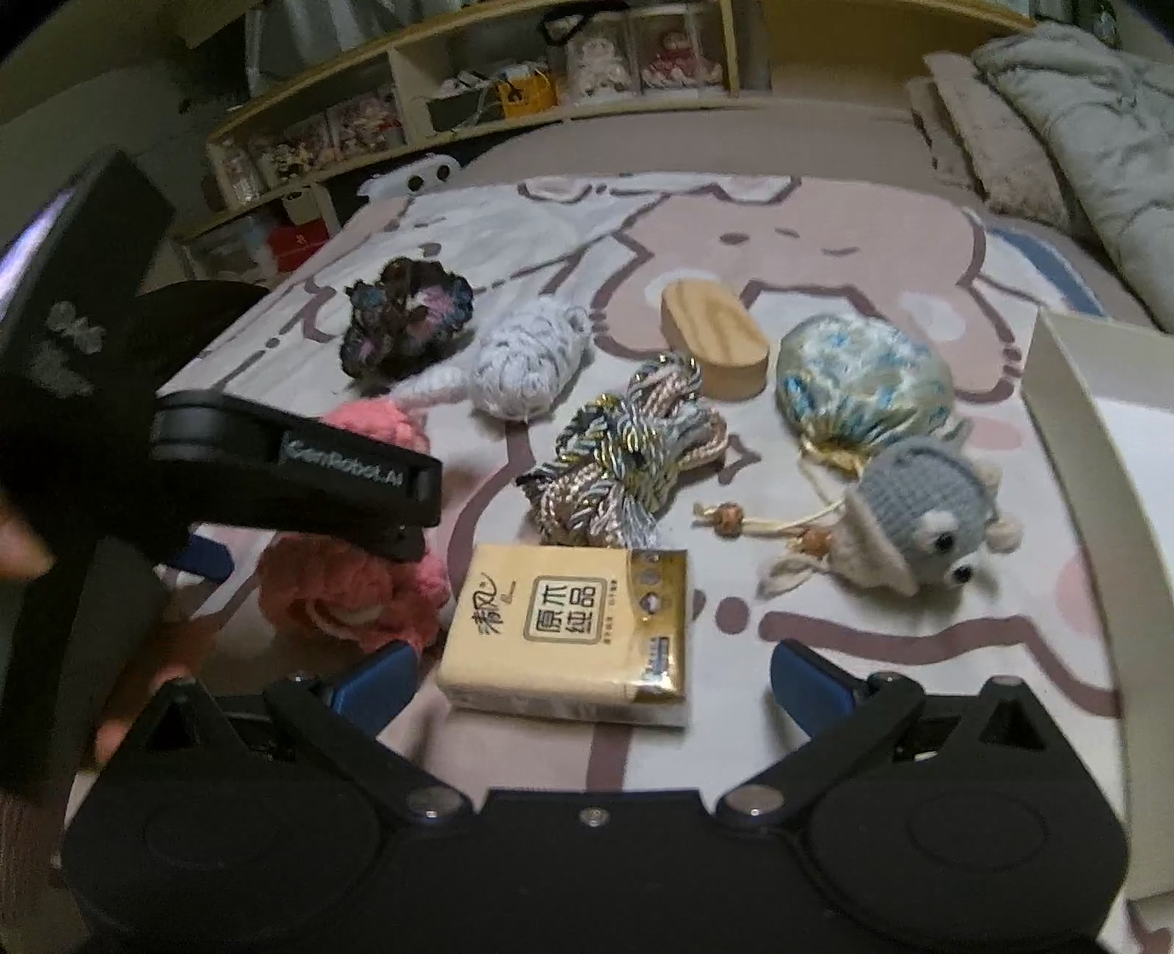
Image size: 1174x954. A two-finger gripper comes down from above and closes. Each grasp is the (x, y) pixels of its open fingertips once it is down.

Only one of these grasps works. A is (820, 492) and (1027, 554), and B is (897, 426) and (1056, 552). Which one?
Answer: A

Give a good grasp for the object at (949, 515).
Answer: [[846, 457], [1009, 610]]

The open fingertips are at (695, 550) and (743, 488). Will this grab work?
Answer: Yes

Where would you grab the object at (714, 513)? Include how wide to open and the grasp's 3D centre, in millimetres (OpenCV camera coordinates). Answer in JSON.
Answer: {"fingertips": [[696, 545], [740, 491]], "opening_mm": 32, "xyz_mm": [45, 3, 204]}

